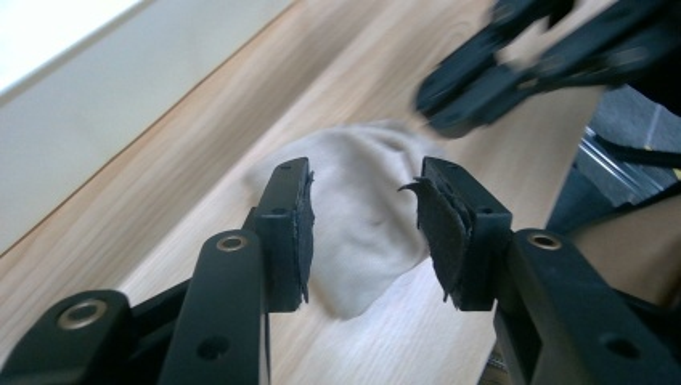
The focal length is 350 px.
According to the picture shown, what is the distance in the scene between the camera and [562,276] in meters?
0.061

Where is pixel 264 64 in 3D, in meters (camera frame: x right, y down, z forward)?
(-0.045, -0.075, 0.205)

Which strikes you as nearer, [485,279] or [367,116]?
[485,279]

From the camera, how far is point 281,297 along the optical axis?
82 mm

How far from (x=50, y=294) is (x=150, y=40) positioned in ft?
0.371

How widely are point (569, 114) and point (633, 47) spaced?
16.1 cm

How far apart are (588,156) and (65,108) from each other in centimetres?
124.0

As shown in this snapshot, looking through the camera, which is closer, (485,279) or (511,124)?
(485,279)

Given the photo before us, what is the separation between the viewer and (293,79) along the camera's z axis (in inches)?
8.15

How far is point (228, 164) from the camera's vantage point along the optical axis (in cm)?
18.1

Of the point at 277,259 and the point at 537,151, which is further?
the point at 537,151

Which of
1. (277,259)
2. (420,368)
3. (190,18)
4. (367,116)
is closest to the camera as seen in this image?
(277,259)

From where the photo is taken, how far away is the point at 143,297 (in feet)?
0.504

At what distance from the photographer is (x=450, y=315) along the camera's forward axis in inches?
7.35

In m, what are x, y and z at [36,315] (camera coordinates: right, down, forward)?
(-0.125, 0.050, 0.142)

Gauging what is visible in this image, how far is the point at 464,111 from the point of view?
132mm

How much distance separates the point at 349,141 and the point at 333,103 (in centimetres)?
3.3

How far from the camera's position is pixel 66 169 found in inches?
5.46

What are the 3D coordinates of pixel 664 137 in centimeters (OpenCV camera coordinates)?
(112.3, -19.4, 120.3)

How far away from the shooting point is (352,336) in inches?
6.72

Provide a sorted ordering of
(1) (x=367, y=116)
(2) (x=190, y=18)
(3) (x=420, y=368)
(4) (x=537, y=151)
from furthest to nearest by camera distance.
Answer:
(4) (x=537, y=151) → (1) (x=367, y=116) → (3) (x=420, y=368) → (2) (x=190, y=18)

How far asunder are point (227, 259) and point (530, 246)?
0.199 feet
